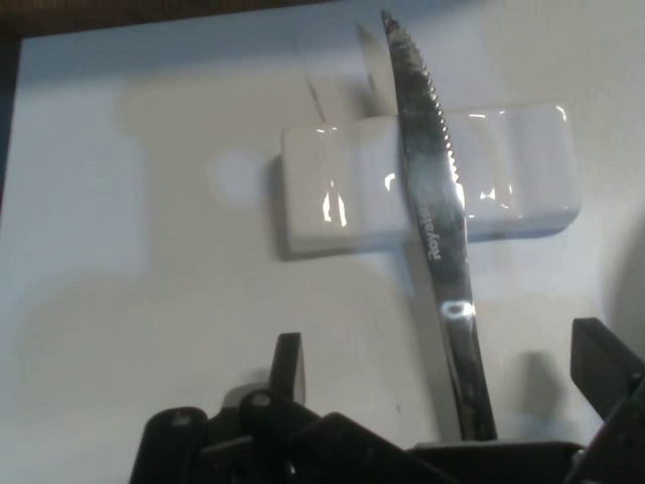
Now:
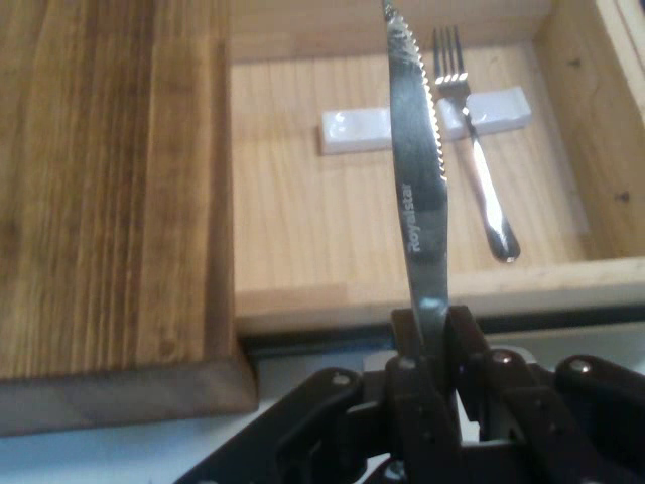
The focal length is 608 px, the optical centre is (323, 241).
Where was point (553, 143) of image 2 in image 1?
out of view
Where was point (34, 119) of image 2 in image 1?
out of view
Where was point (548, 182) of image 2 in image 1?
out of view
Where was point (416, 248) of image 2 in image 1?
moved
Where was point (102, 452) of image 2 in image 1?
[267, 37]
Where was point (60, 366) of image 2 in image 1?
out of view
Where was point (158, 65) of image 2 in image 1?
out of view
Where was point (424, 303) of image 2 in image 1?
moved
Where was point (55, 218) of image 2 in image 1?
out of view
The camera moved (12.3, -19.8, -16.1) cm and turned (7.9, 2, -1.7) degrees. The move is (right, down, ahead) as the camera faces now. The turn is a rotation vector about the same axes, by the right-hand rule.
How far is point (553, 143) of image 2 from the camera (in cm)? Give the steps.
In image 1: out of view, so can't triangulate
Depth ~ 51.6 cm
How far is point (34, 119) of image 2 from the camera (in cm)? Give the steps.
In image 1: out of view, so can't triangulate
Depth ~ 38.4 cm
